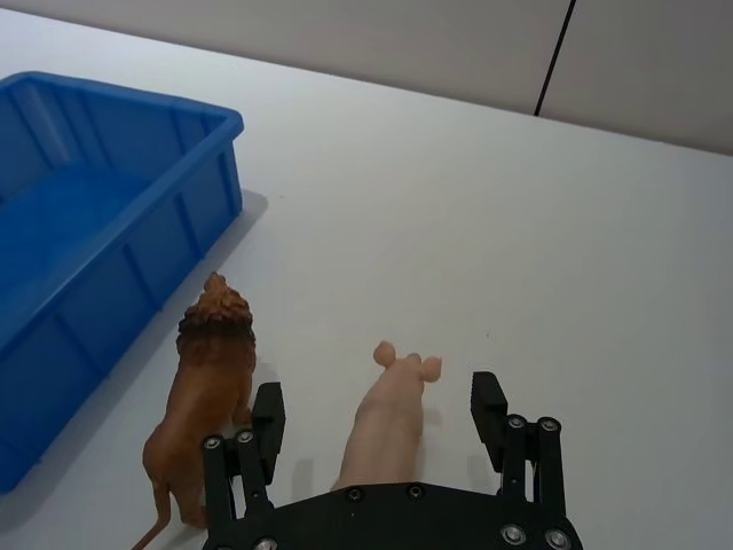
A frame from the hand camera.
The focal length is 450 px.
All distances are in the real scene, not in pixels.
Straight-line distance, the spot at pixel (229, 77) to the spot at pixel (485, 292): 0.374 metres.
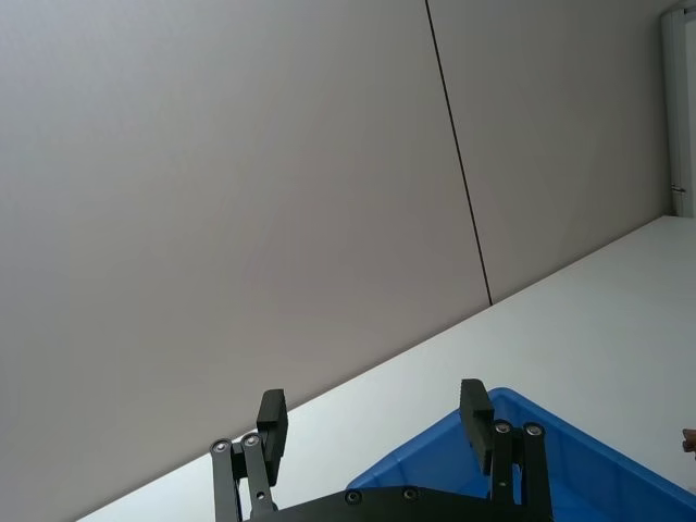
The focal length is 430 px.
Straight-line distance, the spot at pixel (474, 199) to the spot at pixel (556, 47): 0.266 metres.
